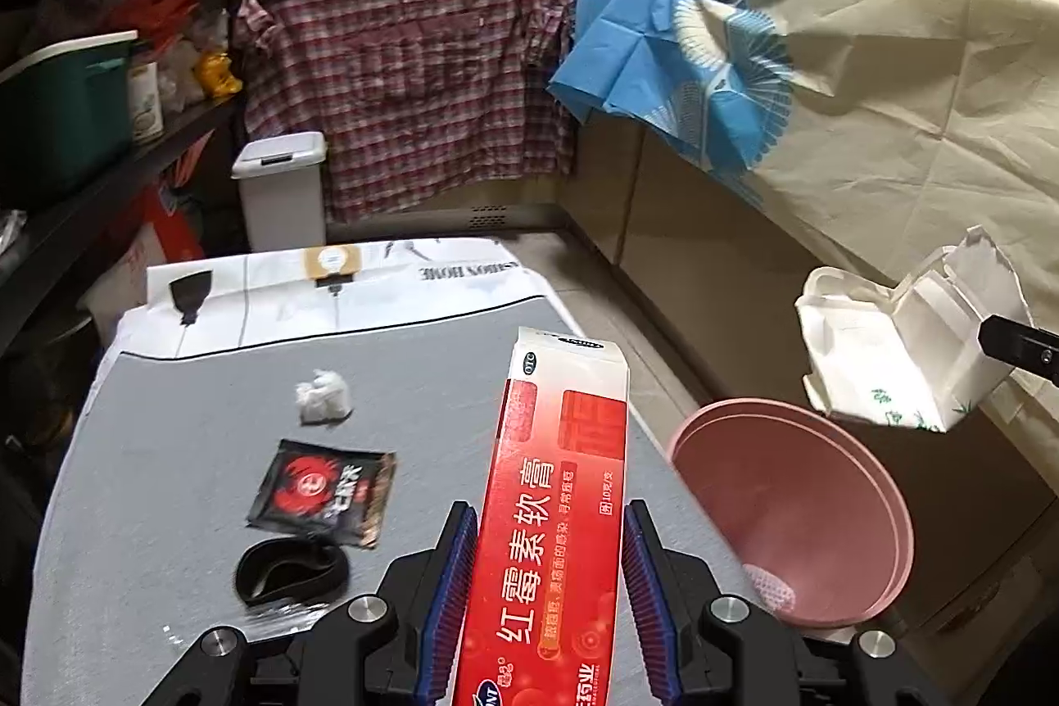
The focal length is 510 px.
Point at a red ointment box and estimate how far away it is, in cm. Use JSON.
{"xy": [547, 551], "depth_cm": 11.0}
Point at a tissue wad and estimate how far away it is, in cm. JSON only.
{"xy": [322, 397], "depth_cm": 33.8}
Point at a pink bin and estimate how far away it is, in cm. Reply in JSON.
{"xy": [797, 518], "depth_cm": 51.0}
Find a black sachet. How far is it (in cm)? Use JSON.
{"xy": [322, 494], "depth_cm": 29.3}
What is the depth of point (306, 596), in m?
0.234
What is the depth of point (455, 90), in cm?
103.6
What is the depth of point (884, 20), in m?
0.319
